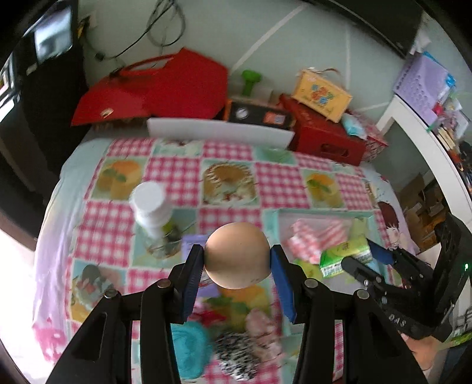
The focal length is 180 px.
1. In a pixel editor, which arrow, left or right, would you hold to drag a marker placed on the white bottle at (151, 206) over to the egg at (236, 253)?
right
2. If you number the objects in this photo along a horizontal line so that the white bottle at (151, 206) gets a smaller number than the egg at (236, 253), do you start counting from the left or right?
left
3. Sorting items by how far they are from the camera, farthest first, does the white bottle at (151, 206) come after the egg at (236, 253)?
no
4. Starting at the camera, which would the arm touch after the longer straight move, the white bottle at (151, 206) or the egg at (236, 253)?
the white bottle
